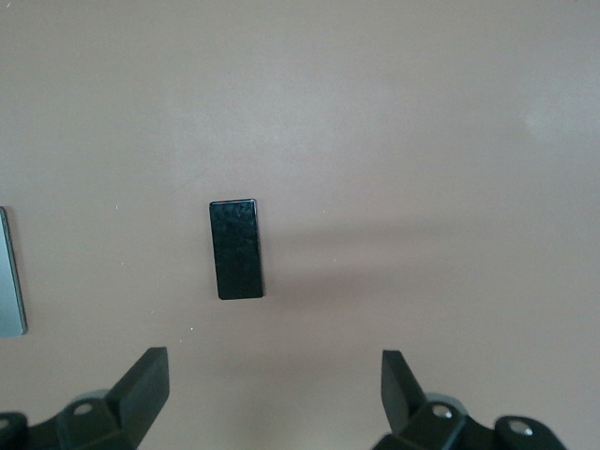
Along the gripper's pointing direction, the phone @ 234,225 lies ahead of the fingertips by 408mm.
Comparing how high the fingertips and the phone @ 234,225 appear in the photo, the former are lower.
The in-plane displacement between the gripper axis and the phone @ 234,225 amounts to 91mm left and 14mm up.
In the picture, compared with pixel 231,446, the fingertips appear higher.
